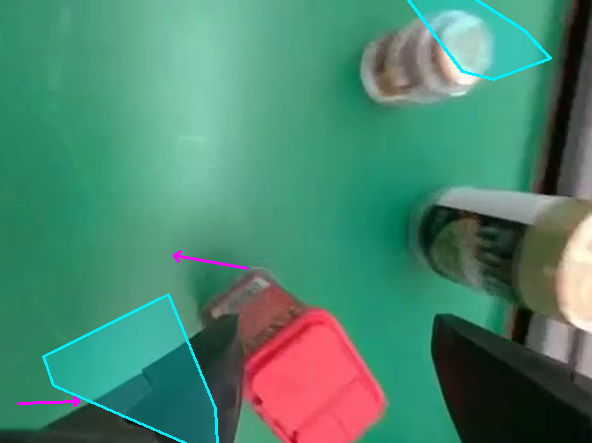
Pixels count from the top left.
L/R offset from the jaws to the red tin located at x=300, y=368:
Left 1.2 cm.
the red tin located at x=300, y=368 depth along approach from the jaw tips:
6.3 cm.
